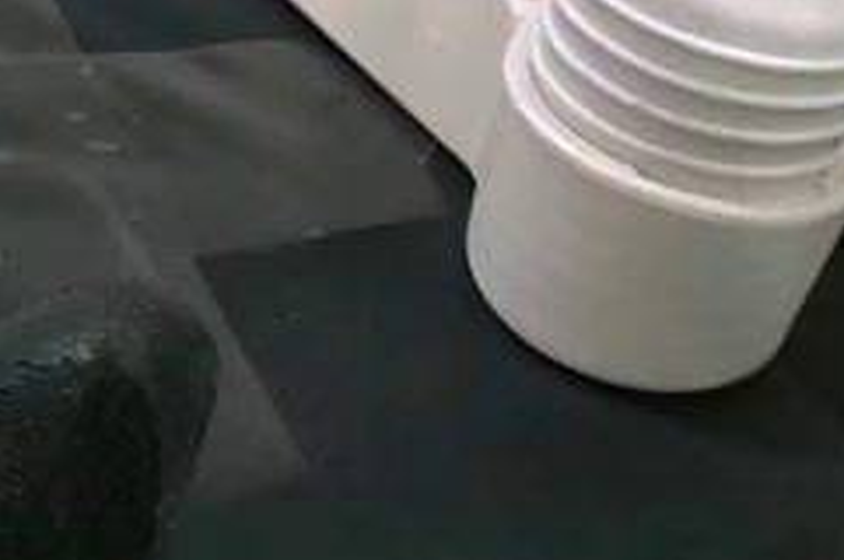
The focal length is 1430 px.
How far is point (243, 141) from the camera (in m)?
0.244
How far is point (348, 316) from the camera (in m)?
0.213
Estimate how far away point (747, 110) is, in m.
0.186
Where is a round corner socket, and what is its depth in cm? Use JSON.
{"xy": [642, 285], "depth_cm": 20.0}
